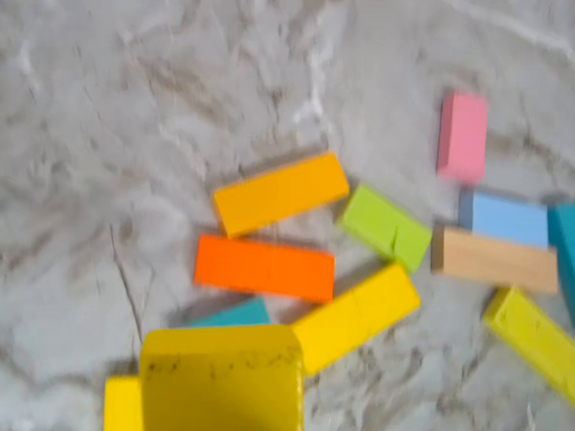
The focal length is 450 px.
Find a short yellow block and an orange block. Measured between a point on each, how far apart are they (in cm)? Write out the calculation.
Short yellow block: at (331, 330), depth ≈ 28.9 cm
Orange block: at (232, 266), depth ≈ 28.8 cm
Offset in the image plane ≈ 7.4 cm
Depth offset = 28.9 − 28.8 = 0.1 cm
Total distance = √(offset in the image plane² + depth offset²) = √(7.4² + 0.1²) = 7.4 cm
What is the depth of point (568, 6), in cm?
41.2
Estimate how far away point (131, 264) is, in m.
0.290
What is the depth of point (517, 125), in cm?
37.1
